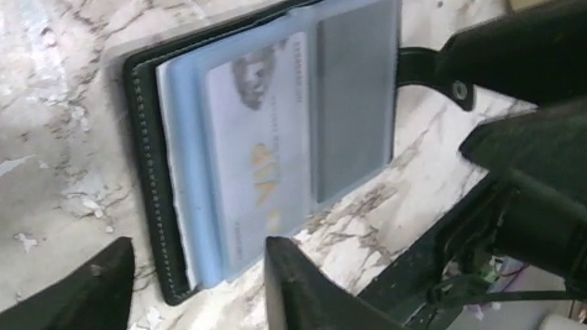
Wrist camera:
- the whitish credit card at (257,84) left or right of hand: Right.
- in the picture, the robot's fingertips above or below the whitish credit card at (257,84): Below.
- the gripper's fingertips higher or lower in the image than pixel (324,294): Higher.
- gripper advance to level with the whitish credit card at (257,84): 71 millimeters.
